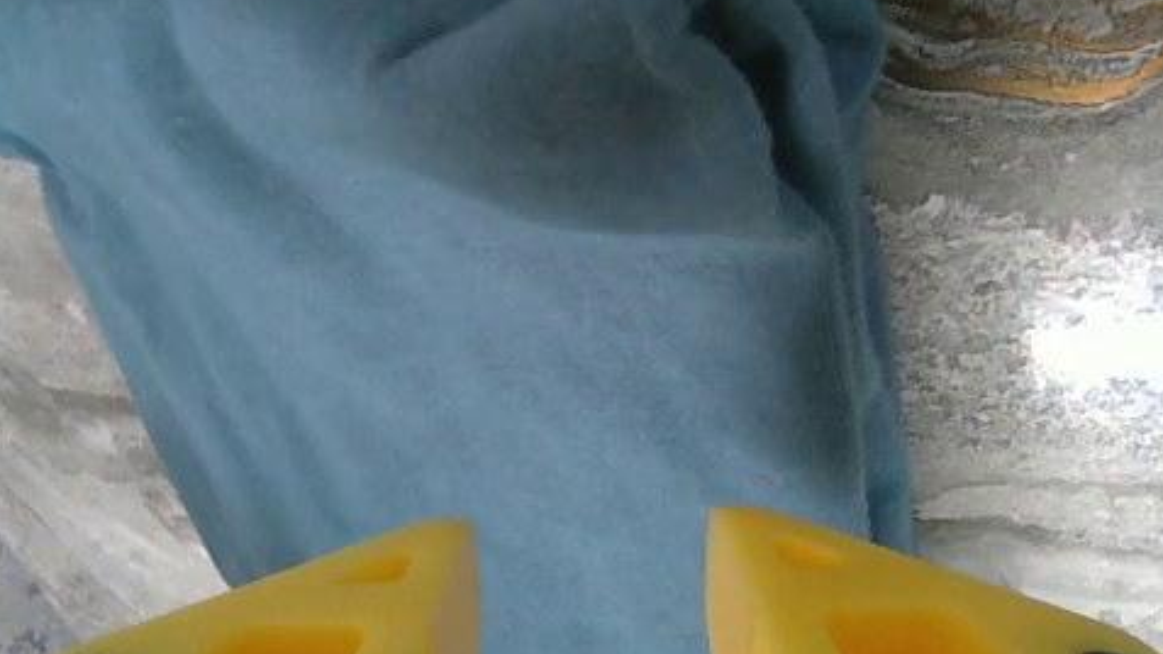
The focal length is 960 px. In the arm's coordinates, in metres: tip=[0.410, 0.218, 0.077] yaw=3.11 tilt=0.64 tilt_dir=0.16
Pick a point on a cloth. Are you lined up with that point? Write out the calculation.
Cloth: at (444, 128)
Spot straight below the gripper: (766, 346)
Offset right in the image ≈ -0.039 m
Offset up in the image ≈ 0.025 m
Image right, in the arm's axes = (cos(yaw), sin(yaw)) = (cos(3.11), sin(3.11)) = (-1.000, 0.032)
Image up, in the arm's axes = (-sin(yaw), cos(yaw)) = (-0.032, -1.000)
Move = offset right × image right + offset up × image up = -0.039 × (-1.000, 0.032) + 0.025 × (-0.032, -1.000) = (0.038, -0.026) m
Target = tip + move = (0.410, 0.218) + (0.038, -0.026) = (0.448, 0.192) m
Length of the move = √(0.038² + (-0.026)²) = 0.046 m
Lined up (within 0.02 m)? 0.046 ≥ 0.02, so no
